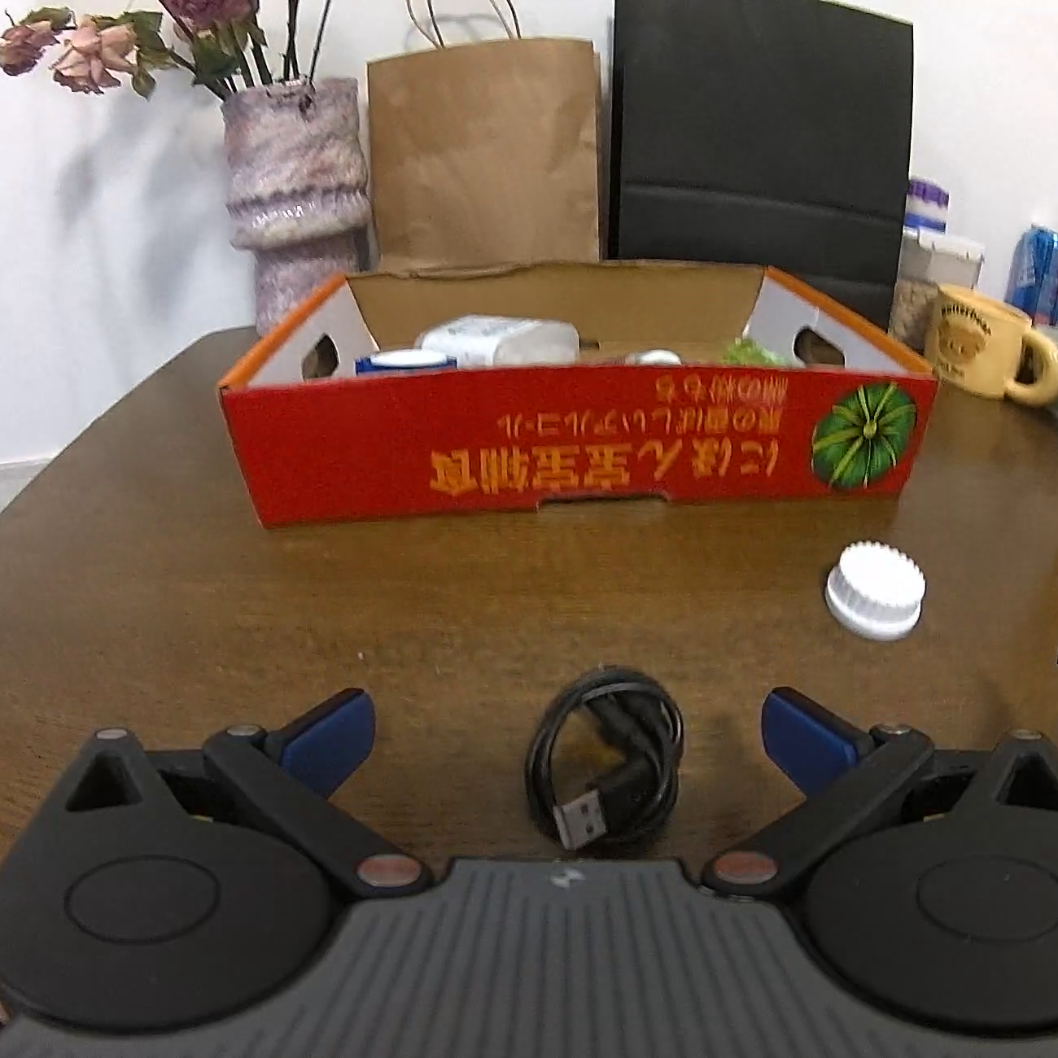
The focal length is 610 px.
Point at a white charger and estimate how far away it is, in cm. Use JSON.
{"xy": [491, 338], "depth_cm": 33.2}
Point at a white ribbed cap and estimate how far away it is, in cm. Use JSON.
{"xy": [873, 588], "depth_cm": 20.8}
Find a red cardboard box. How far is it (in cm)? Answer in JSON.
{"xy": [573, 443], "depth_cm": 25.1}
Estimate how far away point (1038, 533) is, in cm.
26.8
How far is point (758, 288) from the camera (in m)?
0.43
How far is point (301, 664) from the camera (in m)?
0.20
